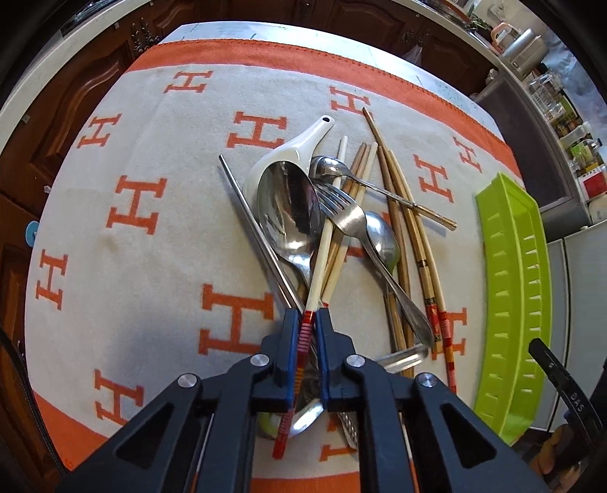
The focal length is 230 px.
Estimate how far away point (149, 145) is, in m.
0.149
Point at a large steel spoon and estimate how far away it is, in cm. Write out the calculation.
Pixel: (287, 202)
Edges: (277, 161), (302, 276)
Apparent size = sqrt((302 - 277)^2 + (276 - 161)^2) = 118 px
Actual size: about 7.3 cm
Depth = focal length * actual size / apparent size = 230 * 7.3 / 118 = 14.2 cm
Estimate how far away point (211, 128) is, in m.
0.163
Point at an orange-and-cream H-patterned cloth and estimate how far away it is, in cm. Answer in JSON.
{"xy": [148, 286], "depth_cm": 12.8}
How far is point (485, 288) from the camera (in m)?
0.187
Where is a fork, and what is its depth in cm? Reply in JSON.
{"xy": [338, 206], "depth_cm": 14.8}
